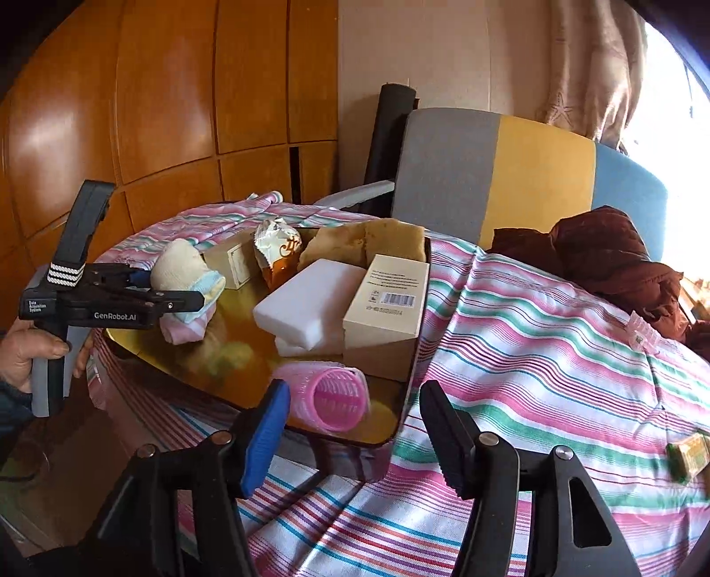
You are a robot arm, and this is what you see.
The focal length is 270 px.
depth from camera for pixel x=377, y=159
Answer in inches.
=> 41.8
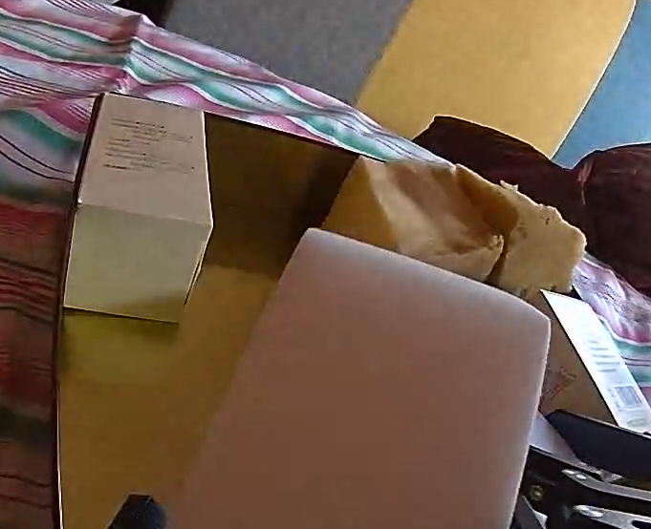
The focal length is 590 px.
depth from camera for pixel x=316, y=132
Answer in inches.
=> 17.4
